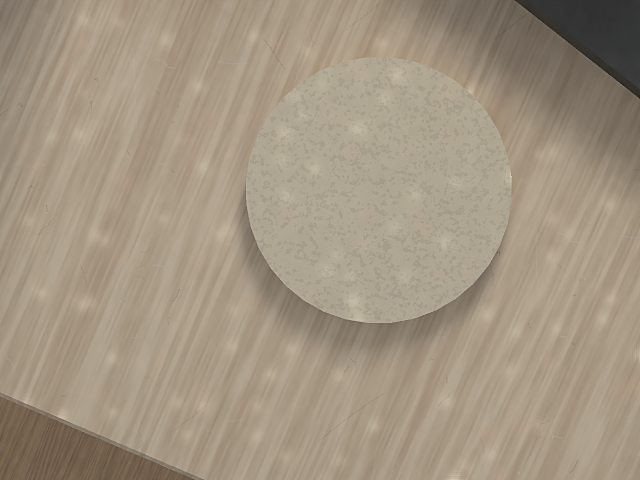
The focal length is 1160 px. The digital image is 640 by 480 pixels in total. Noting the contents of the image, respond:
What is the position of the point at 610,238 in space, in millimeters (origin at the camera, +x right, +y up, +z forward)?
(107, 1, 429)

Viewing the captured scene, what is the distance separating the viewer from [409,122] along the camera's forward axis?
1.388 ft

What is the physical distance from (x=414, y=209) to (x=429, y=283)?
28mm

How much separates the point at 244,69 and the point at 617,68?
134 mm

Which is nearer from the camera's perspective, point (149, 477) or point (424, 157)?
point (424, 157)

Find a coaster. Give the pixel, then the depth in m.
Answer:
[378,190], 0.425 m

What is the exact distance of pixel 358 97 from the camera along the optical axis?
1.387 feet

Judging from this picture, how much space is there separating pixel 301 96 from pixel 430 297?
87mm

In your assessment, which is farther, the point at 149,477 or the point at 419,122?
the point at 149,477

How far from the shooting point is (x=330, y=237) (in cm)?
42.6

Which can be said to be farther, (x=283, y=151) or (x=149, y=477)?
(x=149, y=477)

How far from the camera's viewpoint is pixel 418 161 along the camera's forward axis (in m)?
0.42

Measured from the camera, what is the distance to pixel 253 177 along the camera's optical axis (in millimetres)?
425

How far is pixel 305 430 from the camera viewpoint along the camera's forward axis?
434mm

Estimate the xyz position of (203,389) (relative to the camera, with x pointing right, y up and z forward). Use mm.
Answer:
(-43, -56, 433)

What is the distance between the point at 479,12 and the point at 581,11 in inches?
1.44

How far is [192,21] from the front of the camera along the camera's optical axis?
0.43 m

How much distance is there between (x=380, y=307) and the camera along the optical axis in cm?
42.7
